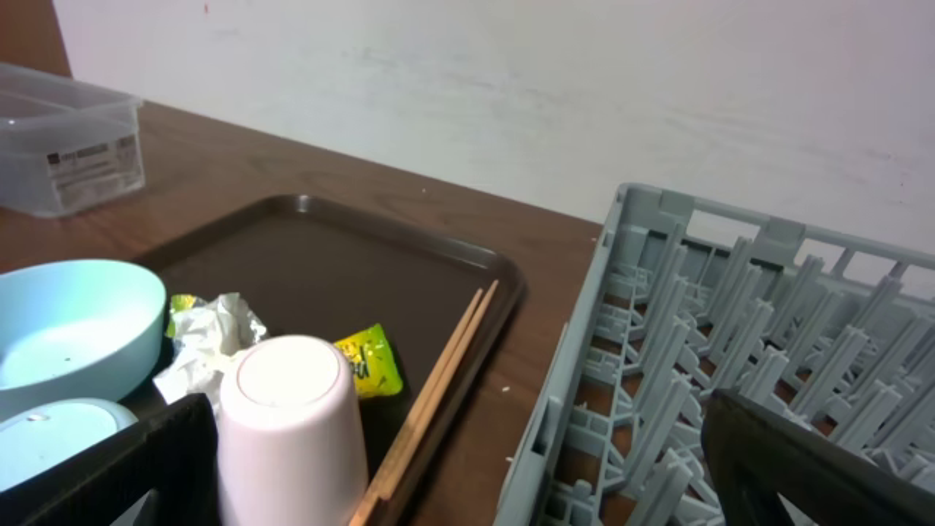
Question: Does the end effector need a leftward or rightward shift to align with the pale blue bowl at <82, 309>?
Answer: Left.

Question: How far laterally do the gripper fingers have to travel to be aligned with the black tray at <336, 271> in m?
Answer: Left 0.118 m.

Question: In the direction the fingers point, how far is the pale blue bowl at <82, 309> ahead of the jaws in m?
Answer: 0.205 m.

